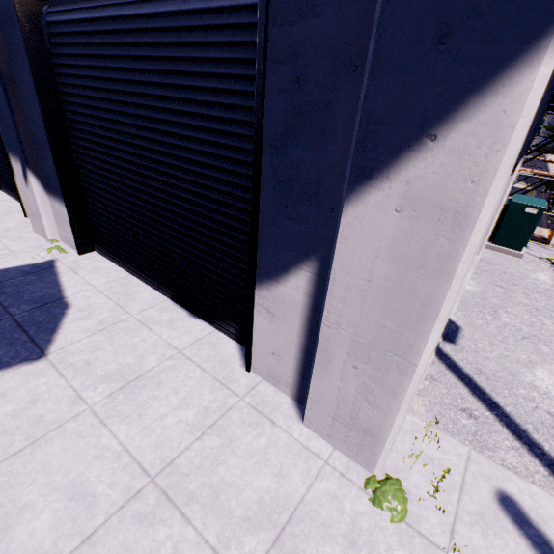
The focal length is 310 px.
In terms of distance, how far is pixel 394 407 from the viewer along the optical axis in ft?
9.07

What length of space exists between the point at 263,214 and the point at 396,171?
4.93ft

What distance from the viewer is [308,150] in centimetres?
263

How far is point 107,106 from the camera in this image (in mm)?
4798

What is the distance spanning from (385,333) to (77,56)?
5.98m

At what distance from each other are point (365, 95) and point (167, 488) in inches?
149

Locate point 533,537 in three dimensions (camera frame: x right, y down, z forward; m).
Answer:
(2.42, 2.45, 2.85)

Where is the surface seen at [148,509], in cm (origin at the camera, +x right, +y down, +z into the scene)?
(-117, 212, 288)

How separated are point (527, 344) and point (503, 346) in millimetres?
564

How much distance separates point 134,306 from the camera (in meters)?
5.47

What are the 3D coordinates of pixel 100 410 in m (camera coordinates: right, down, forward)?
(-2.05, 1.56, 3.71)

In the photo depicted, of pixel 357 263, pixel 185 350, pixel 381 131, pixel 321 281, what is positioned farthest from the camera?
pixel 185 350

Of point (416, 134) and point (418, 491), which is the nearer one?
point (416, 134)

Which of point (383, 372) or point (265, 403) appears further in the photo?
point (265, 403)

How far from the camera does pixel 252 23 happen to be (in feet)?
9.36

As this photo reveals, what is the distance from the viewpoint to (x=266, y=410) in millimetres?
3848

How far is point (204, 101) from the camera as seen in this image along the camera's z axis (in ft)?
11.7

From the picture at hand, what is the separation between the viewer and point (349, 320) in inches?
108

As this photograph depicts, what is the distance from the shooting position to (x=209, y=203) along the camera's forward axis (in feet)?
13.5

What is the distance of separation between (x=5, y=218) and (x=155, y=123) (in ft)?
22.4

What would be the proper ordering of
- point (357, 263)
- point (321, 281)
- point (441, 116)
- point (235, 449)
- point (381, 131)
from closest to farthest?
point (441, 116) < point (381, 131) < point (357, 263) < point (321, 281) < point (235, 449)

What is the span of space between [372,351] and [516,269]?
8.24 metres

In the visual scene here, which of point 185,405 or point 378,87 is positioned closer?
point 378,87
